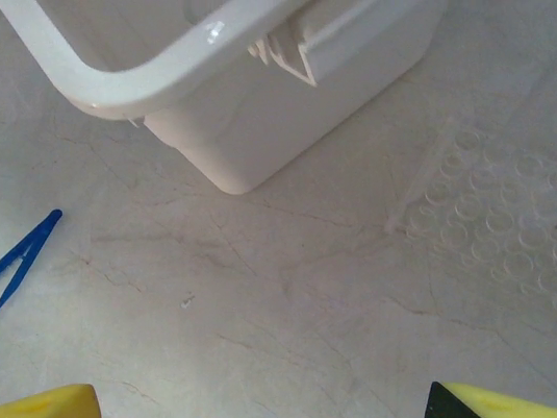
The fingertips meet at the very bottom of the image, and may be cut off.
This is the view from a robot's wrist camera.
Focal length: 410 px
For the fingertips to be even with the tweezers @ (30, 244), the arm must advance 22.7 cm.
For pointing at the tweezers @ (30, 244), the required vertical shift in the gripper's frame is down.
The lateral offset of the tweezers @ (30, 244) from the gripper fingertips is 18.5 cm left.
